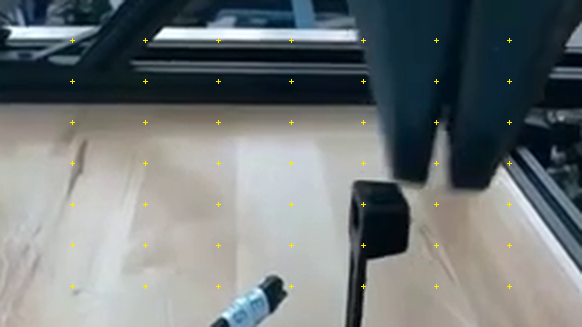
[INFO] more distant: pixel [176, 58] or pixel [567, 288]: pixel [176, 58]
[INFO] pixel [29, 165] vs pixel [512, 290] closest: pixel [512, 290]
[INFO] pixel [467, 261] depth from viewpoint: 0.296 meters
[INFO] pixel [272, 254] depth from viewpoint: 0.296 meters
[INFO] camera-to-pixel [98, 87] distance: 0.443 meters
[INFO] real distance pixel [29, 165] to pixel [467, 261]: 0.220 meters
